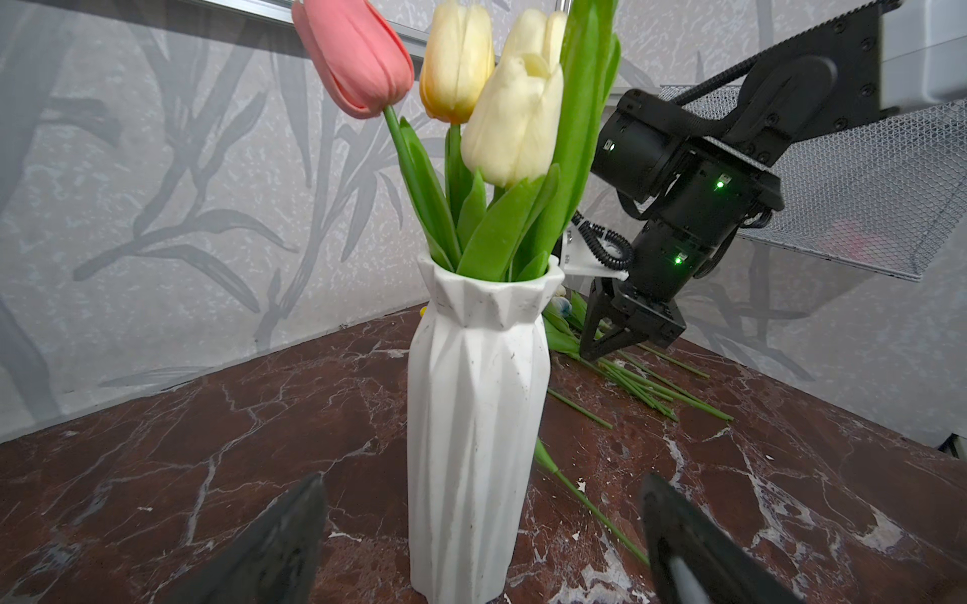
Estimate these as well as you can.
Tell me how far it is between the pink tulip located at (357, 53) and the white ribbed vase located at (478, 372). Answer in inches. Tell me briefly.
About 4.9 in.
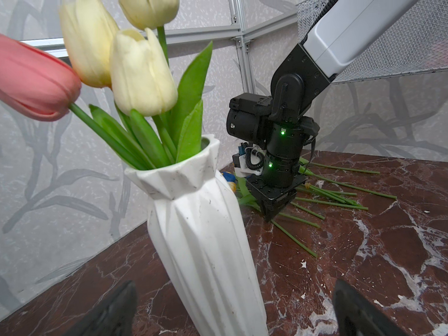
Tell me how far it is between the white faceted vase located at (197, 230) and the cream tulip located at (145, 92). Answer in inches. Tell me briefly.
About 3.5 in.
